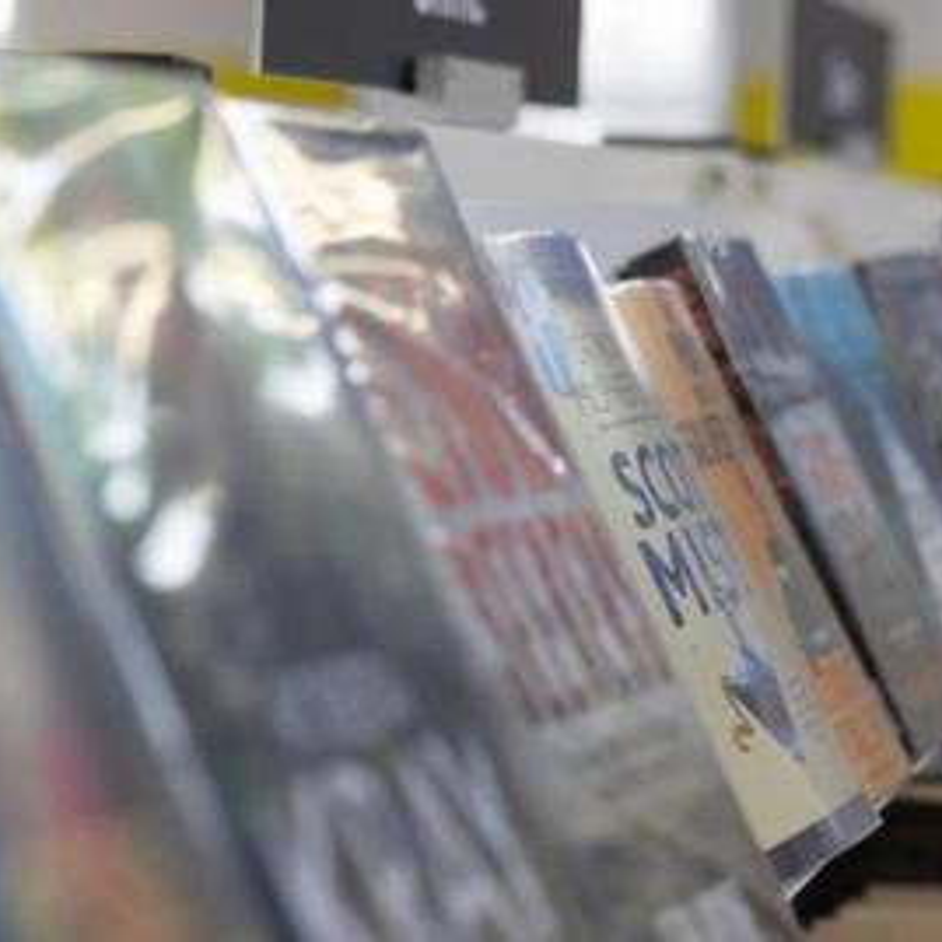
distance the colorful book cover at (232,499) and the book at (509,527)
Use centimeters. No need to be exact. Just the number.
15
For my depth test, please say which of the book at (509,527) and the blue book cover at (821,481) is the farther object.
blue book cover
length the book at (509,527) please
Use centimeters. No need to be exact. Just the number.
23
